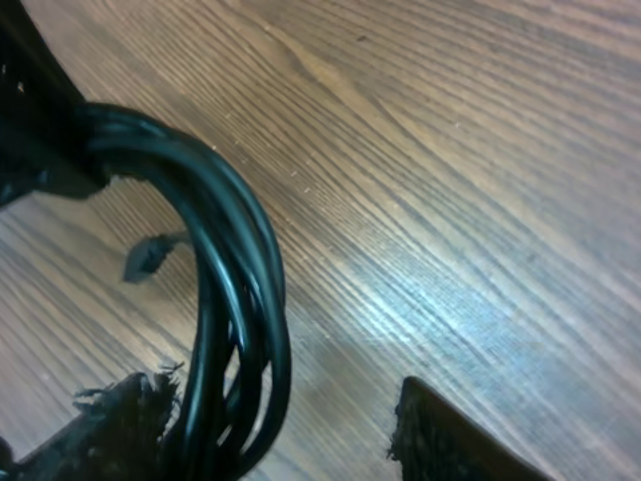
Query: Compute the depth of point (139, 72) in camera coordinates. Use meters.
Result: Around 0.281 m.
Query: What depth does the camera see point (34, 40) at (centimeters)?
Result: I'd estimate 10.3 cm.
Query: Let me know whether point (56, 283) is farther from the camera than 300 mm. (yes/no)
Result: no
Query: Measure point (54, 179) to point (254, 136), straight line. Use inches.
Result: Straight line: 5.9 in.
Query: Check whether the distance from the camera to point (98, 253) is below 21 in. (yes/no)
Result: yes
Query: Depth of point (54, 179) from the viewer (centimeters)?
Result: Maybe 11.8 cm.
